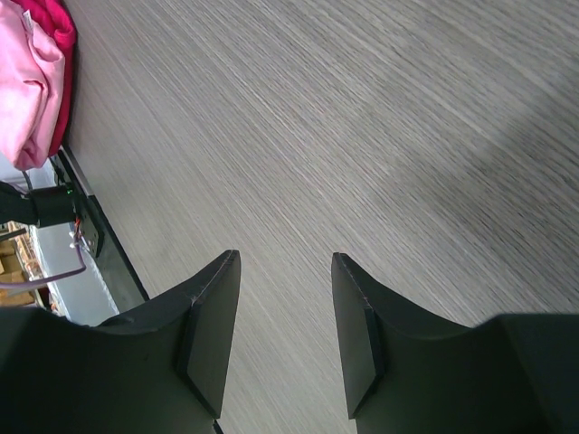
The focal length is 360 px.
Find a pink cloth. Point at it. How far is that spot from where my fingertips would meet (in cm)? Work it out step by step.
Where the fingertips would meet: at (284, 259), depth ≈ 14.9 cm
Pink cloth: at (31, 56), depth ≈ 44.8 cm
Forward = object depth - fingertip depth = 44.8 - 14.9 = 29.9 cm
Right of the fingertips ≈ -32.9 cm
Down from the fingertips ≈ -22.2 cm
Distance = sqrt(forward^2 + right^2 + down^2) = sqrt(29.9^2 + (-32.9)^2 + (-22.2)^2) = 49.7 cm
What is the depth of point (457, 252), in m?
0.168
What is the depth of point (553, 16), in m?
0.125
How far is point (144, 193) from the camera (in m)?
0.404
